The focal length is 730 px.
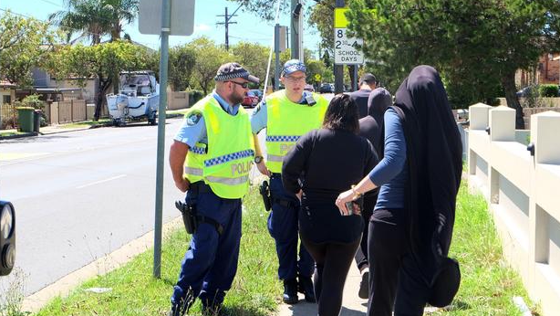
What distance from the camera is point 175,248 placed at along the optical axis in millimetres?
7673

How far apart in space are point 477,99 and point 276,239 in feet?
65.4

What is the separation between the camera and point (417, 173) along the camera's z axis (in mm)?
4007

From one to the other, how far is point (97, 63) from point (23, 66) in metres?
9.06

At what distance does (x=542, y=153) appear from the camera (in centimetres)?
525

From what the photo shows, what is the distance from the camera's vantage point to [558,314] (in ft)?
15.2

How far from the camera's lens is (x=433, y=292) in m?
4.05

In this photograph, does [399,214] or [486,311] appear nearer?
[399,214]

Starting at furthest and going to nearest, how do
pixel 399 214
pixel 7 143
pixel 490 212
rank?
pixel 7 143, pixel 490 212, pixel 399 214

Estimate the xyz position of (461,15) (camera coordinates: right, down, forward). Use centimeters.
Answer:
(403, -316, 1621)

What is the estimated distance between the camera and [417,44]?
16.9 m

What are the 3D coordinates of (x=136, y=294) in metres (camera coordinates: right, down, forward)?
(-1.16, 1.10, 5.88)

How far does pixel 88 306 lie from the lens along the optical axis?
550cm

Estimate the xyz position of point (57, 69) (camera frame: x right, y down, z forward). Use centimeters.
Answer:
(-1229, -485, 4023)

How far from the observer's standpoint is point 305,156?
4938 mm

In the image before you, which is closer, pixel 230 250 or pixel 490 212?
pixel 230 250

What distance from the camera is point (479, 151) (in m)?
9.74

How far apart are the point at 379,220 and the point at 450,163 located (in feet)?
1.87

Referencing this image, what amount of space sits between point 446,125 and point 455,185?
1.09 feet

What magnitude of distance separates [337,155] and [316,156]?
15 cm

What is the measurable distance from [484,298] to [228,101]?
2.48 metres

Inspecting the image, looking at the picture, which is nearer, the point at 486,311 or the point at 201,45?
the point at 486,311

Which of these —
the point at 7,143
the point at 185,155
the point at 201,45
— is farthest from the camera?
the point at 201,45
